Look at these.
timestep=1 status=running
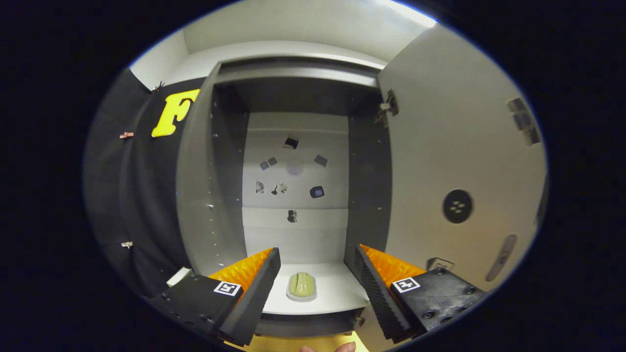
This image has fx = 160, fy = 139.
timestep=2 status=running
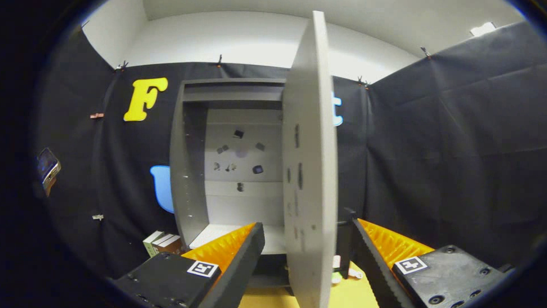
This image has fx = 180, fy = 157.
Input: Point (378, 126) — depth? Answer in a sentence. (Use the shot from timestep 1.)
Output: The camera sees point (378, 126) at a depth of 32.6 centimeters.
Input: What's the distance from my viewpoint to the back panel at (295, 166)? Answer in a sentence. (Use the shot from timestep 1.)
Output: The estimated depth of the back panel at (295, 166) from the camera is 51.0 centimeters.
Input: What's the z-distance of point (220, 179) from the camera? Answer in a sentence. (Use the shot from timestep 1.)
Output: In camera coordinates, point (220, 179) has a depth of 32.4 centimeters.
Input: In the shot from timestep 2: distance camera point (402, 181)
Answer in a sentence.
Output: The camera sees point (402, 181) at a depth of 95.8 centimeters.
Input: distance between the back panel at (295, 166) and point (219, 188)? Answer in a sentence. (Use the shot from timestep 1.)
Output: distance from the back panel at (295, 166) to point (219, 188) is roughly 25.5 centimeters
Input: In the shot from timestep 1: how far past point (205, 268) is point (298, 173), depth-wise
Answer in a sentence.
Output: Depth-wise, point (298, 173) exceeds point (205, 268) by 30.5 centimeters.
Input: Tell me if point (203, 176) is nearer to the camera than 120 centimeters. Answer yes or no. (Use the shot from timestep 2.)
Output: yes
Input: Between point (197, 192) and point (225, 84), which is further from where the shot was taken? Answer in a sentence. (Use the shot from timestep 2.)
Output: In terms of distance to the camera, between point (225, 84) and point (197, 192) the larger belongs to point (197, 192).
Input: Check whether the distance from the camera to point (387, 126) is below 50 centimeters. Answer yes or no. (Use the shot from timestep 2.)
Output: no
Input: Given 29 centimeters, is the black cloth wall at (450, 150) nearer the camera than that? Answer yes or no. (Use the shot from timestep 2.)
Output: no
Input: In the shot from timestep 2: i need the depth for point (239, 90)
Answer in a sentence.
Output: Point (239, 90) lies at roughly 57.5 centimeters from the camera.
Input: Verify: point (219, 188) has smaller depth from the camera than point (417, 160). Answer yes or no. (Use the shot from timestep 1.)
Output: no
